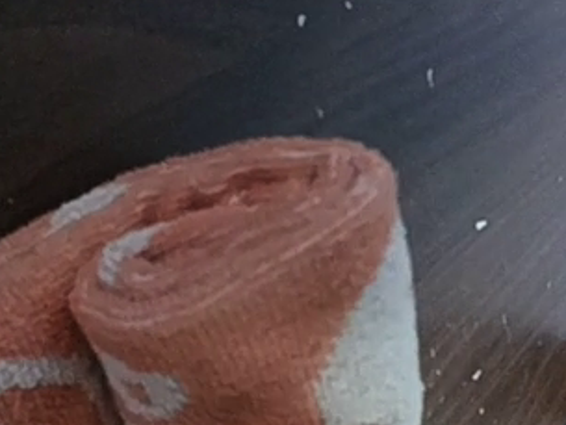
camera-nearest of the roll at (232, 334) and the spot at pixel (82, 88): the roll at (232, 334)
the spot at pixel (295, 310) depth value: 8.9cm
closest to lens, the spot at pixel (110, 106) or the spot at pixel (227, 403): the spot at pixel (227, 403)
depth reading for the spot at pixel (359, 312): 9.2cm
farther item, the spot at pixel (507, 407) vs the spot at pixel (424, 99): the spot at pixel (507, 407)
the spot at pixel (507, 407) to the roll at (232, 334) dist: 23.6cm
